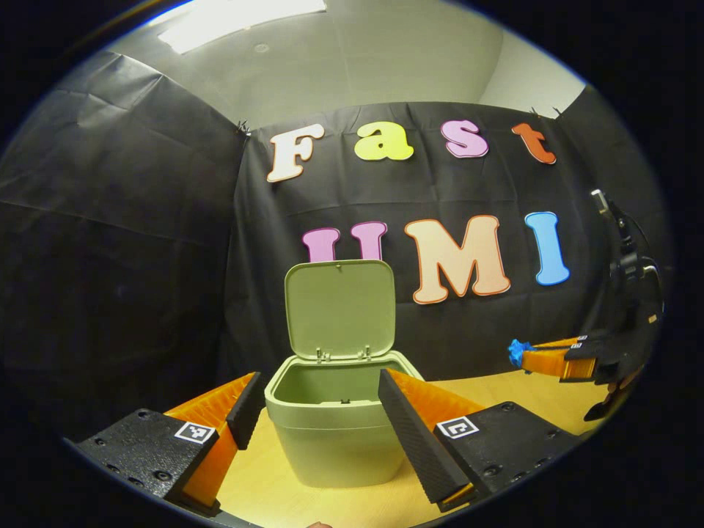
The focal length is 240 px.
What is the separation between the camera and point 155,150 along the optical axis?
1.422 feet

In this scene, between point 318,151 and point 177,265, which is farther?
point 318,151

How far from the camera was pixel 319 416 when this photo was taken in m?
0.206

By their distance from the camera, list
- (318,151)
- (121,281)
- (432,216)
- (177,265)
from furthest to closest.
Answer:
1. (318,151)
2. (432,216)
3. (177,265)
4. (121,281)

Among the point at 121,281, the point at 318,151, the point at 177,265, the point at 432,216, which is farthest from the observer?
the point at 318,151

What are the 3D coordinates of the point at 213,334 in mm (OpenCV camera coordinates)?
(-499, 293, 710)

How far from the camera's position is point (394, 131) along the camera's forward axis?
31.66 inches

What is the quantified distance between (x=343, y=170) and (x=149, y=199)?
2.211 feet

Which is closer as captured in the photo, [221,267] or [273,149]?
[221,267]

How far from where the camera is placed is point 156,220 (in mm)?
485

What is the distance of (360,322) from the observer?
0.396 m

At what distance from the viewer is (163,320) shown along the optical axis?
19.57 inches

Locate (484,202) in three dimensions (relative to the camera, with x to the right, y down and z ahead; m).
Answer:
(0.475, -0.245, 0.710)

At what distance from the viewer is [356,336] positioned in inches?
15.61

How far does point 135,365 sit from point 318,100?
59.60 inches

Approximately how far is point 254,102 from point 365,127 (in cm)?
88.5

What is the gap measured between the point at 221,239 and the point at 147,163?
1.461ft

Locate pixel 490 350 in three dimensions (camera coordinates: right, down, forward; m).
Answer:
(0.503, 0.339, 0.675)

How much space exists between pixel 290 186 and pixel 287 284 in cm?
63.1

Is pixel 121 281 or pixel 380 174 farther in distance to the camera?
pixel 380 174

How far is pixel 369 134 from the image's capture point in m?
0.822

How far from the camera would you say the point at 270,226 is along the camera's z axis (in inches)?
34.36

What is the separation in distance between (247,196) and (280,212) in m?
0.189
